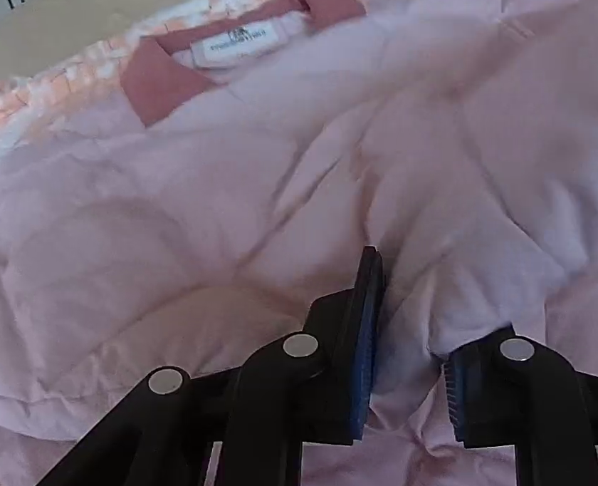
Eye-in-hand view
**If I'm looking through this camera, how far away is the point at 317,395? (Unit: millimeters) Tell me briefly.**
Relative to the camera, the point at 317,395 sits at a depth of 75 millimeters.

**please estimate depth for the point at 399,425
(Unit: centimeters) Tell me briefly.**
The distance from the camera to the point at 399,425 is 15.1 centimeters.

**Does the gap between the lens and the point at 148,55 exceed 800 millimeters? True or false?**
False.

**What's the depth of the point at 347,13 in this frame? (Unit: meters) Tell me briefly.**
The camera is separated from the point at 347,13 by 0.342 meters.

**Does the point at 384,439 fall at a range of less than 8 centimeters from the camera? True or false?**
False.

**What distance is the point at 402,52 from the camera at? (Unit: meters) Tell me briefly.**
The point at 402,52 is at a depth of 0.252 meters.

